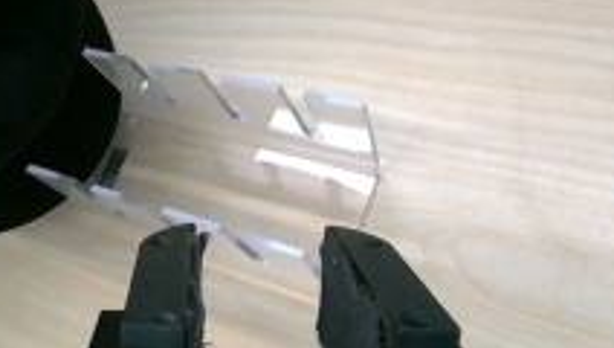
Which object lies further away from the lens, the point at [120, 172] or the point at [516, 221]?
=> The point at [120, 172]
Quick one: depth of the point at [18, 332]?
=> Approximately 12.9 in
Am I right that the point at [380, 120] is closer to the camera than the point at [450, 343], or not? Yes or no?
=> No
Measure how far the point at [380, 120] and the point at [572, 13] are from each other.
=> Approximately 4.0 in
